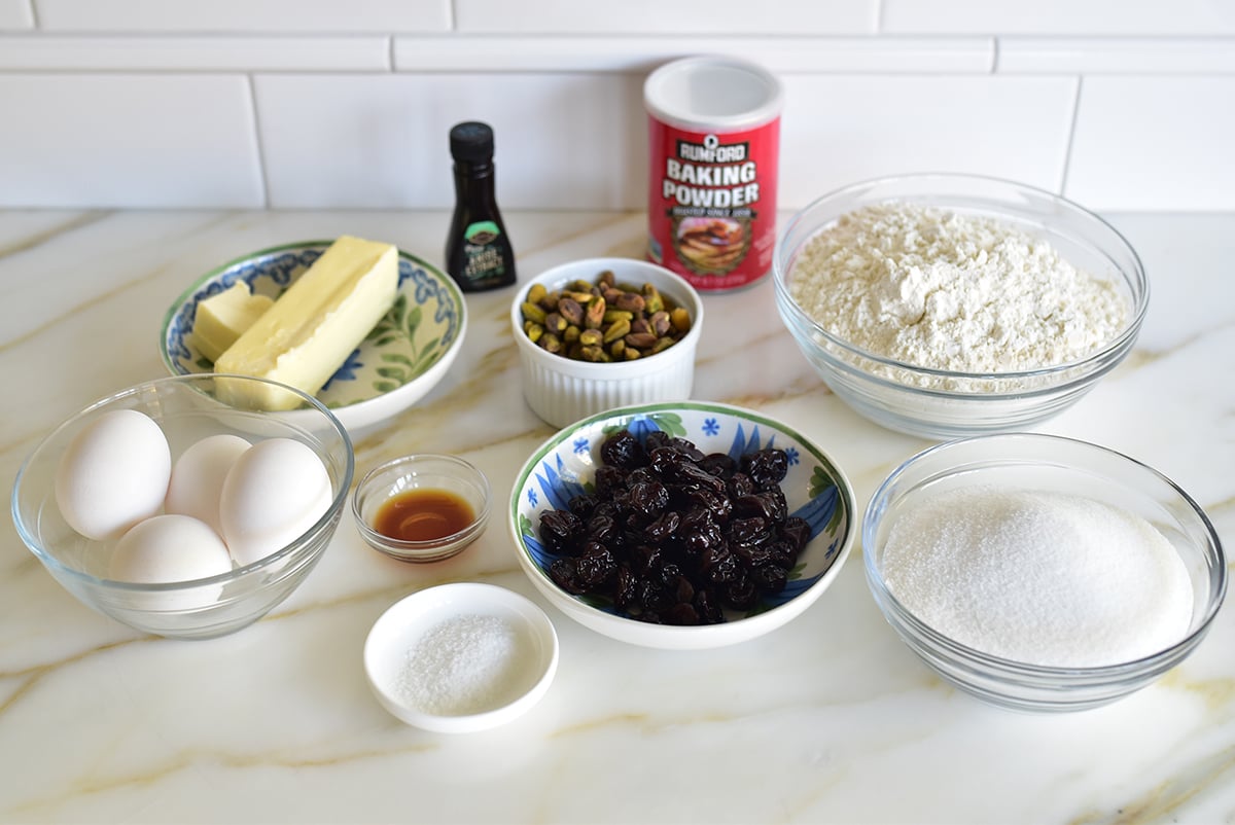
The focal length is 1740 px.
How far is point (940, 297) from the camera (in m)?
0.761
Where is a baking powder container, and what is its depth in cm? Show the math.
Position in the image: (712, 171)
Endpoints: (710, 57), (715, 289)
Apparent size = √((715 - 710)² + (289 - 57)²) = 232 px
Real size ≈ 11.4 cm
Depth = focal length · real size / apparent size = 1740 · 11.4 / 232 = 85.5 cm
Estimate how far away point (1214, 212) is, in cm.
93.8
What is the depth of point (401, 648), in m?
0.684
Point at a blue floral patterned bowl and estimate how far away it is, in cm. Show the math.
Position in the image: (709, 436)
Endpoints: (512, 505), (854, 525)
Apparent size = √((854 - 512)² + (525 - 505)²) = 343 px
Real size ≈ 14.4 cm
Depth = focal length · real size / apparent size = 1740 · 14.4 / 343 = 73.0 cm
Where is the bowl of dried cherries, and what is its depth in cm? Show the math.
Position in the image: (681, 523)
Endpoints: (508, 521), (854, 528)
Apparent size = √((854 - 508)² + (528 - 521)²) = 346 px
Real size ≈ 14.1 cm
Depth = focal length · real size / apparent size = 1740 · 14.1 / 346 = 70.9 cm
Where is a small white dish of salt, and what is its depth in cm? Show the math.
Position in the image: (461, 656)
Endpoints: (364, 669), (555, 648)
Apparent size = √((555 - 364)² + (669 - 648)²) = 192 px
Real size ≈ 7.5 cm
Depth = focal length · real size / apparent size = 1740 · 7.5 / 192 = 68.0 cm
